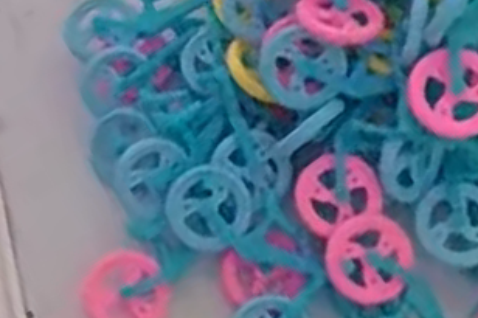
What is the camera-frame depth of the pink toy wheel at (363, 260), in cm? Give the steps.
Opposite edges: (369, 212), (369, 308)
Real size across the line of sight ~ 3.3 cm
Apparent size = 308 - 212 = 96 px
Focal length ~ 970 px
Distance = focal length * real size / apparent size = 970 * 3.3 / 96 = 33.3 cm
